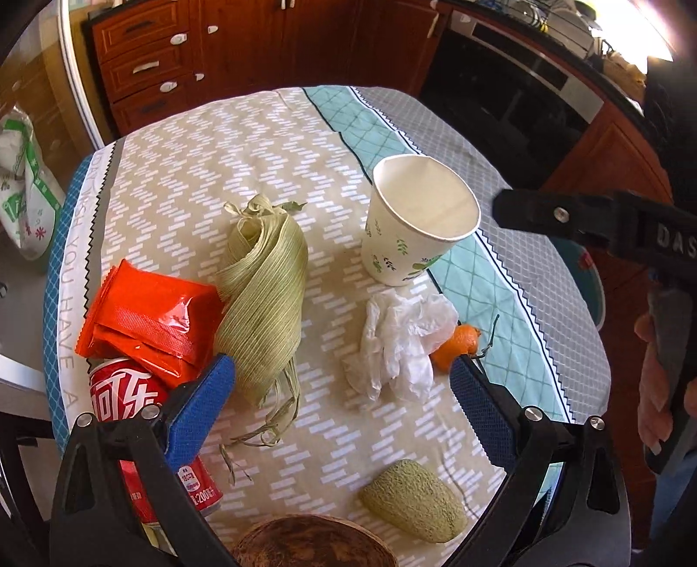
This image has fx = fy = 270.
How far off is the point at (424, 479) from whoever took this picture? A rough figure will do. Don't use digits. Thirteen centimetres.
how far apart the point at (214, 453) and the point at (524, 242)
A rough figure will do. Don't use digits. Thirty-five centimetres.
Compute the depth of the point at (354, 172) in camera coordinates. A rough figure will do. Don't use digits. Twenty-five centimetres.
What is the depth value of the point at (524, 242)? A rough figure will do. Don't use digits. Twenty-six centimetres.
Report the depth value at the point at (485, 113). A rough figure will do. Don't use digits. Sixty-three centimetres.
